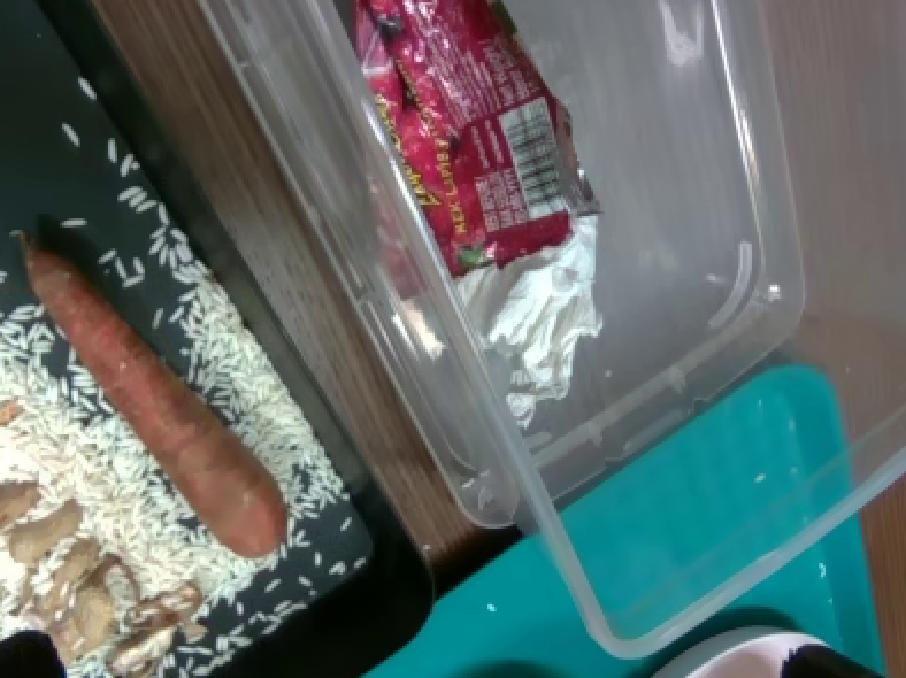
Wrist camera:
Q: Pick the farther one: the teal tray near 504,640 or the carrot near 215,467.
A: the teal tray
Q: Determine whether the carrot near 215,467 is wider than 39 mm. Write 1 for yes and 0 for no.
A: 0
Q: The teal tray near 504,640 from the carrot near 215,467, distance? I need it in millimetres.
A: 179 mm
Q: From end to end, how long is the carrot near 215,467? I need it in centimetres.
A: 12.2 cm
